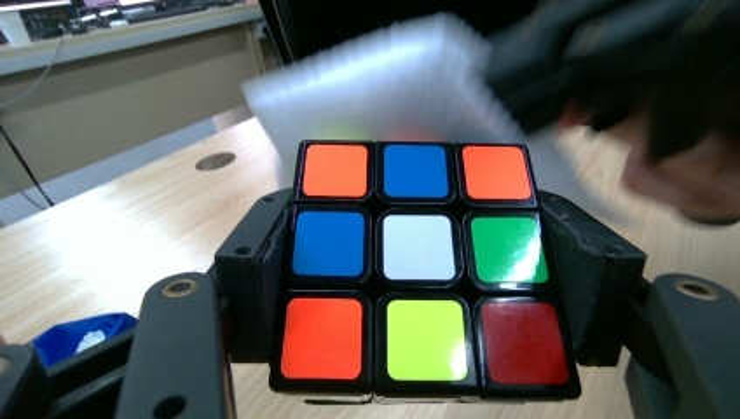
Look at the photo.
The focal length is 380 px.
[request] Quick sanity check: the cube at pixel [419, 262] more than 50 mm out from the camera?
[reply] yes
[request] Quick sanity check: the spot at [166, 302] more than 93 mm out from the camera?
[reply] no
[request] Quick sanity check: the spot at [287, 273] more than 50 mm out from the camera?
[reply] yes
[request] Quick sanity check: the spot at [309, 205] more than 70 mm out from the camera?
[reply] yes
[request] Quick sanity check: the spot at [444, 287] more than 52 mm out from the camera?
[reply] yes
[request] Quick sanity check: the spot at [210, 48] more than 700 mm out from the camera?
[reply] yes
